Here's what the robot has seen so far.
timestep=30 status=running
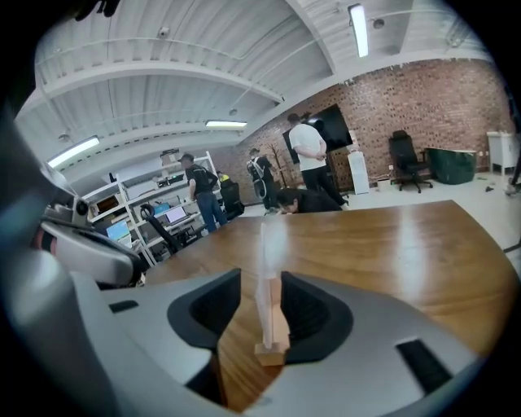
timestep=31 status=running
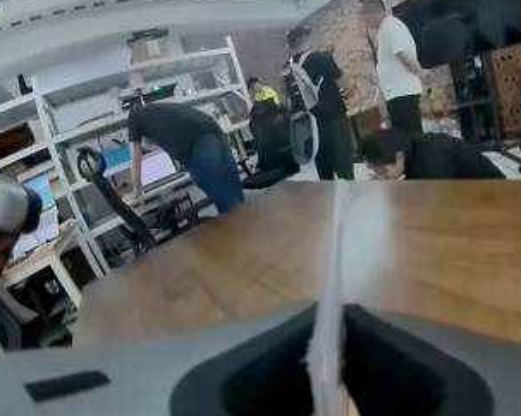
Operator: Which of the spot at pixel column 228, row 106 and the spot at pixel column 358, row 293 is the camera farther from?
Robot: the spot at pixel column 228, row 106
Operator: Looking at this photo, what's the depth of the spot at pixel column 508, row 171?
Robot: 4.7 ft
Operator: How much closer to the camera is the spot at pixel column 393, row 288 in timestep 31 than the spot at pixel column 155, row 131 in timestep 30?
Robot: 5.7 ft
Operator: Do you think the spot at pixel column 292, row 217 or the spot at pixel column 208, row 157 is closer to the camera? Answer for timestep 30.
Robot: the spot at pixel column 292, row 217
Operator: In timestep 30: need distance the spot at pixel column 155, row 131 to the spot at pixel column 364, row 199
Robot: 14.5 ft
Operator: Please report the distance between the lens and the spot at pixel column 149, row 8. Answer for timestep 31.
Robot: 8.7 ft
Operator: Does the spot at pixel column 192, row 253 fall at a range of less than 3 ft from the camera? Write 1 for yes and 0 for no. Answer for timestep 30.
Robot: 1
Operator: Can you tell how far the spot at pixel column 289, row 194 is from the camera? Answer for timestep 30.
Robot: 3.4 ft
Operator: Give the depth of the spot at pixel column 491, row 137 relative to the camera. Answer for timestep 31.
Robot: 6.3 ft
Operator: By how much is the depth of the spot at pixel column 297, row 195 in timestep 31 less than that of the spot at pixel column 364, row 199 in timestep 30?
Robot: 3.9 ft
